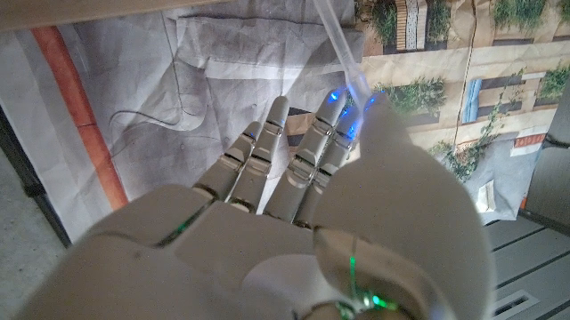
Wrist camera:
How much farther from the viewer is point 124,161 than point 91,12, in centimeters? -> About 11.2 centimetres further away.
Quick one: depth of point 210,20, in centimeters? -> Depth: 42.9 centimetres.
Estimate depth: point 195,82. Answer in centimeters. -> 45.2 centimetres.
